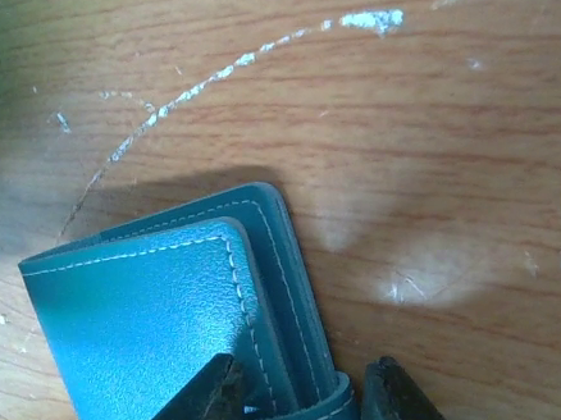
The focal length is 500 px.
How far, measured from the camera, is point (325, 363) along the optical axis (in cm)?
9.5

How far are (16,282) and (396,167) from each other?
0.144 meters

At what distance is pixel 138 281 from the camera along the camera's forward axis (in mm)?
103

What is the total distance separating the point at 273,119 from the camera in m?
0.094

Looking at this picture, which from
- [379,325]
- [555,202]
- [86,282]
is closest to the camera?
[555,202]

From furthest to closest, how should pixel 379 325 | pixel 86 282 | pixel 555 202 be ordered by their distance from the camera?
pixel 86 282 → pixel 379 325 → pixel 555 202

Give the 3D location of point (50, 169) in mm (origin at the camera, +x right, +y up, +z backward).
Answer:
(-64, 11, -142)

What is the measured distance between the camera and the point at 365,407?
88 mm

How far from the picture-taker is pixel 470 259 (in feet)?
0.260

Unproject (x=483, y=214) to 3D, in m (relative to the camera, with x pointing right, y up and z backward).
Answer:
(0.032, -0.001, -0.076)

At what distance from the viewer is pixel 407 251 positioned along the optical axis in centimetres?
8.6

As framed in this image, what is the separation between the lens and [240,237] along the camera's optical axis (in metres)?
0.090

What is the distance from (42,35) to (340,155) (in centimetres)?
8.8

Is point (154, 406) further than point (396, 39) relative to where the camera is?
Yes

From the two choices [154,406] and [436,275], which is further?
[154,406]

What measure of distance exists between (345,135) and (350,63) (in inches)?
0.47

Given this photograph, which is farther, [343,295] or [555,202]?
[343,295]

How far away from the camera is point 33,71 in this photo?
134 mm

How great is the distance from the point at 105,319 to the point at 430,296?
0.232ft

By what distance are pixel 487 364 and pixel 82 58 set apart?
11.0 cm

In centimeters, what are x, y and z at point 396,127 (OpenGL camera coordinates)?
(1.9, 1.3, -8.1)

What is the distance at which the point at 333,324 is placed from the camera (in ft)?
0.325
